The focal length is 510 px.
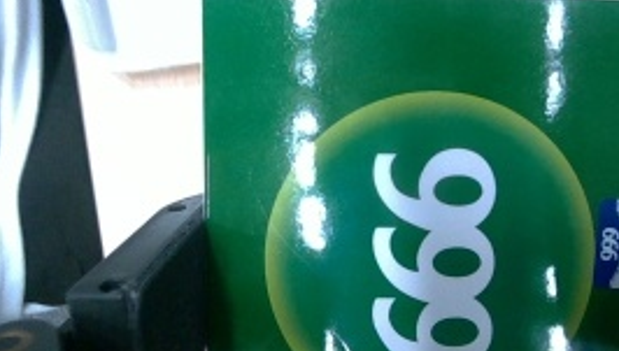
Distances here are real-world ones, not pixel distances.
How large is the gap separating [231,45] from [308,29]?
12 millimetres

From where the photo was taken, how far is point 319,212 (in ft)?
0.261

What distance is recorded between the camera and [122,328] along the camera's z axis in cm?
6.6

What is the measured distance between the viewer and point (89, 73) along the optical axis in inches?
11.36

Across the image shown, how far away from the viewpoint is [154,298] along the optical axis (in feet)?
0.231

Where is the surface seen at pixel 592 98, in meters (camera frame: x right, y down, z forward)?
(0.045, -0.012, 0.076)

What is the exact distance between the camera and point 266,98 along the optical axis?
0.080m

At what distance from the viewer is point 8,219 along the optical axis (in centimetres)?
33.1

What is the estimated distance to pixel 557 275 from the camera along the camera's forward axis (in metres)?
0.077

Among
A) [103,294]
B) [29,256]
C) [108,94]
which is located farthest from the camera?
[29,256]

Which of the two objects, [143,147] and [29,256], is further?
[29,256]

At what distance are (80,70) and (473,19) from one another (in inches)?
10.26

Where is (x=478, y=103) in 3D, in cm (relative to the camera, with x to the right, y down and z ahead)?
(2.6, -1.1, 7.6)

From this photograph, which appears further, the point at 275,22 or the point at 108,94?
the point at 108,94

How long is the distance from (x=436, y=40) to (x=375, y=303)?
1.64 inches

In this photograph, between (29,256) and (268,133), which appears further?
(29,256)

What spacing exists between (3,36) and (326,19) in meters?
0.299

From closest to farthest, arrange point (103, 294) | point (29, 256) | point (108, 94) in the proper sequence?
point (103, 294) → point (108, 94) → point (29, 256)

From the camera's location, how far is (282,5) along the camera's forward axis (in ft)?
0.256

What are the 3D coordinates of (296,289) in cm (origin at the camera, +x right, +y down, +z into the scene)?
(-0.2, 1.8, 8.1)

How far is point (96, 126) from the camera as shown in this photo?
0.290m

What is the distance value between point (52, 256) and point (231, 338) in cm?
29.8

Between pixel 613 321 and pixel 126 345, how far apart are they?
7.5 centimetres
